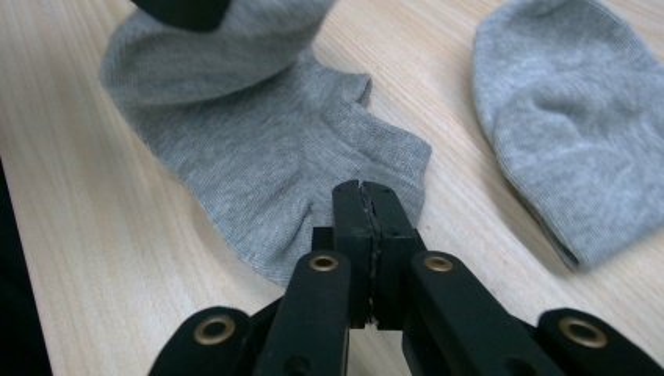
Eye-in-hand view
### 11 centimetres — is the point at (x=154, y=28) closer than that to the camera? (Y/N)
Y.

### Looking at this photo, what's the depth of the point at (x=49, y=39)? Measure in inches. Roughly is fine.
That's 7 inches.

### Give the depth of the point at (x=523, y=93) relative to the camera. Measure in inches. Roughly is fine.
It's about 5 inches away.

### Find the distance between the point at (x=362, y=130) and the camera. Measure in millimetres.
It's roughly 114 millimetres from the lens.

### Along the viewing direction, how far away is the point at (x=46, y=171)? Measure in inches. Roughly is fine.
5 inches or so.

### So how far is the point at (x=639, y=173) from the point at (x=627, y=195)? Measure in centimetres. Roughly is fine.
That's roughly 1 centimetre.

